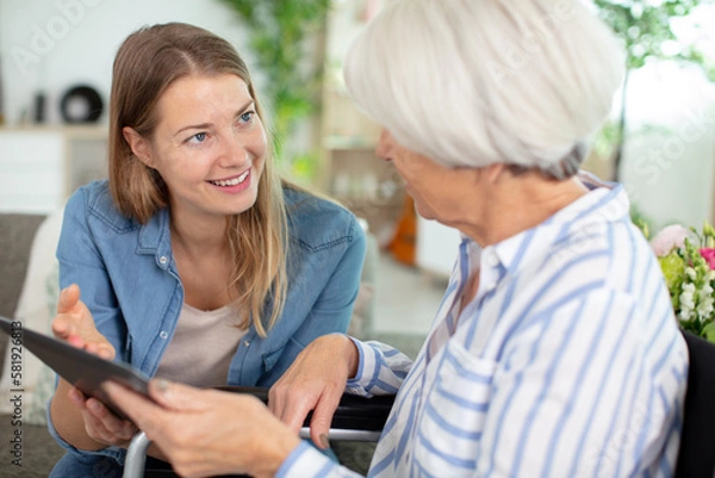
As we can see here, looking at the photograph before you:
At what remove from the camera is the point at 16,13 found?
5.45m

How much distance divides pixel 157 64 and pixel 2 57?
4.84m

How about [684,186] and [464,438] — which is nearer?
[464,438]

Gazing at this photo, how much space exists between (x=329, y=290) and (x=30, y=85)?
4986 mm

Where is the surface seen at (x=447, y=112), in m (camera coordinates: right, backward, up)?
(0.09, -0.77, 0.13)

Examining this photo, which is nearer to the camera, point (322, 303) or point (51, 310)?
point (322, 303)

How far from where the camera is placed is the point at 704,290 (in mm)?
1102

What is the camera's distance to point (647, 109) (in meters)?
4.70

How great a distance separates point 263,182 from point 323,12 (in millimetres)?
4816

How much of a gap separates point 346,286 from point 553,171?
698 millimetres

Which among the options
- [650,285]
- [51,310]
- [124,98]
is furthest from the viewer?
[51,310]

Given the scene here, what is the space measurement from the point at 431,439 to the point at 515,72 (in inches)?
15.9

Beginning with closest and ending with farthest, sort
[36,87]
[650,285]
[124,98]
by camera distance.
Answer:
[650,285]
[124,98]
[36,87]

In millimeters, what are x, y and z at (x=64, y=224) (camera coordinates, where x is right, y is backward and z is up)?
(-545, -1419, 27)

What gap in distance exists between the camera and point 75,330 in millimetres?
1015

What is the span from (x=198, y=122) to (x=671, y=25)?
131 inches

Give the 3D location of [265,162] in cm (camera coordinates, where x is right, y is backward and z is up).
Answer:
(-18, -145, 15)

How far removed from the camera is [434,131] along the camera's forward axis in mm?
782

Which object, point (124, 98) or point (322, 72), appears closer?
point (124, 98)

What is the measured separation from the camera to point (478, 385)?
801 millimetres

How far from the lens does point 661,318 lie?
0.79 metres

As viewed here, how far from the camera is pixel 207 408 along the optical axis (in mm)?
776

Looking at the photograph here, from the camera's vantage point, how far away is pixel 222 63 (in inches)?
53.8
